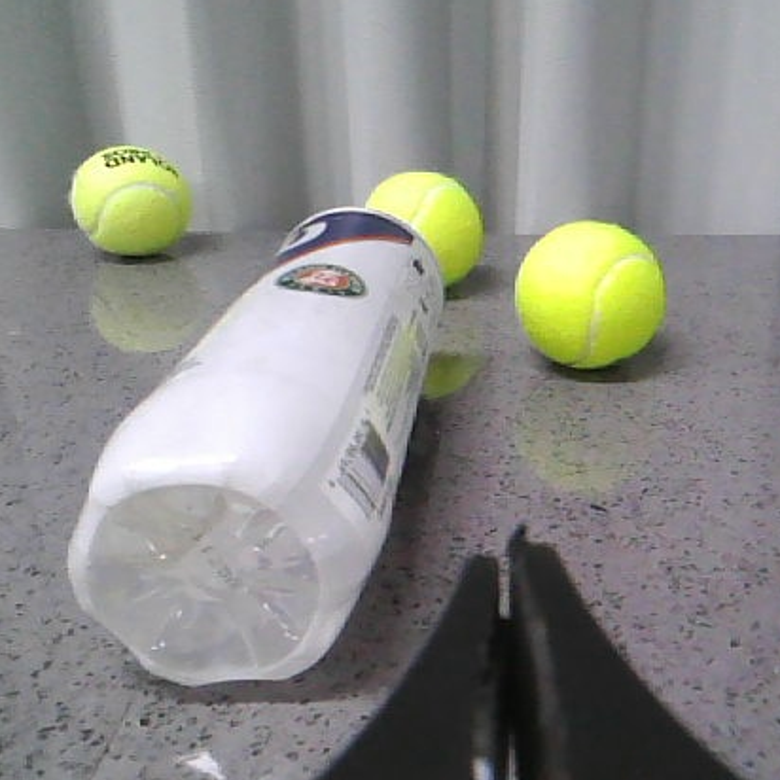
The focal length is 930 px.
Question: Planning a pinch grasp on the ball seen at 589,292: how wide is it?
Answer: 66 mm

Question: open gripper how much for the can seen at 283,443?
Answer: 68 mm

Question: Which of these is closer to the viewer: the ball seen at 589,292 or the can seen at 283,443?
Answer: the can

